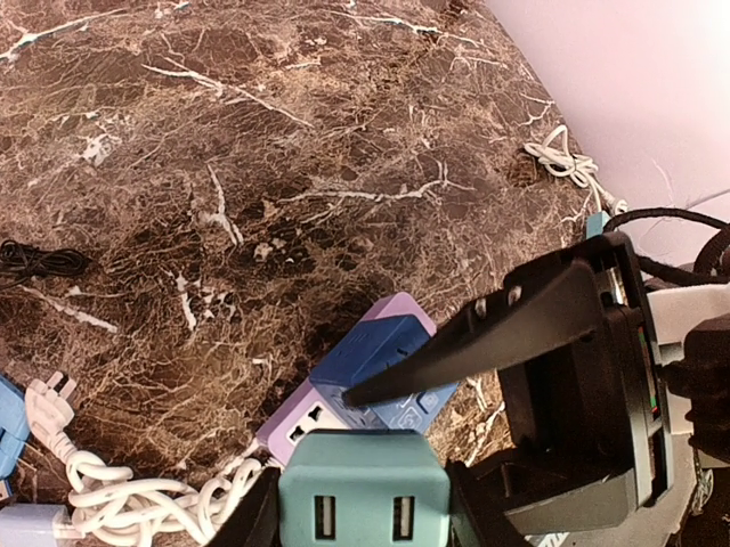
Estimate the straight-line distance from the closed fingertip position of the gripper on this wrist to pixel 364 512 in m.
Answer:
0.015

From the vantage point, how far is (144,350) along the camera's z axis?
23.5 cm

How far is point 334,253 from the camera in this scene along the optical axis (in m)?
0.320

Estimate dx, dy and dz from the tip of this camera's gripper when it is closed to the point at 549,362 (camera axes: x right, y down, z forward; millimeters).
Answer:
(71, -21, 42)

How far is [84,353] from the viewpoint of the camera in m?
0.214

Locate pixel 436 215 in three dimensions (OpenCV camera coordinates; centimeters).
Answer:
(8.1, -5.9, 38.3)

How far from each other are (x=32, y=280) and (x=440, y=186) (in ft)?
1.243

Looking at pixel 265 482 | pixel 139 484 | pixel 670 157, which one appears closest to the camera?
pixel 265 482

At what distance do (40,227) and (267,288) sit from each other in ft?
0.593

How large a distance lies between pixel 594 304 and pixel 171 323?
0.812ft

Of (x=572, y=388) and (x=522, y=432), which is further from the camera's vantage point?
(x=522, y=432)

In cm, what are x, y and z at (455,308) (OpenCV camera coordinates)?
(9.5, 3.2, 36.5)

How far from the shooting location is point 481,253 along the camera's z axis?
0.400 metres

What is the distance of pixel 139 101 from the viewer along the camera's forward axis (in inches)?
10.65

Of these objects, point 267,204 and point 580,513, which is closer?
point 580,513

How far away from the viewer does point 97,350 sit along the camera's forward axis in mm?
219

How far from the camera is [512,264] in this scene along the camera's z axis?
42.1 cm

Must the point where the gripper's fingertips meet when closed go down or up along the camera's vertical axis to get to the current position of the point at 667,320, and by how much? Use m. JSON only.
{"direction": "up", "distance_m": 0.039}

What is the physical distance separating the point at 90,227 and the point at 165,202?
0.061 meters

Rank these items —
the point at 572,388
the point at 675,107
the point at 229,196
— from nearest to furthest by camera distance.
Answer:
the point at 572,388, the point at 229,196, the point at 675,107

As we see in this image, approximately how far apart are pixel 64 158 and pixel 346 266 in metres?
0.247

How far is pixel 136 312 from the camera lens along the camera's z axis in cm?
23.8

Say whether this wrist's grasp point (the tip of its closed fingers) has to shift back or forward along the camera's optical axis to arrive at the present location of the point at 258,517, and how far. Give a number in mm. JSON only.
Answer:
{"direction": "back", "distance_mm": 26}

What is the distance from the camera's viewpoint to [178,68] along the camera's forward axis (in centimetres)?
29.3

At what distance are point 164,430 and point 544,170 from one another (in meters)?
0.558

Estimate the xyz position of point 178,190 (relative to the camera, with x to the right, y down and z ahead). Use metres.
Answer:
(-0.134, -0.064, 0.271)
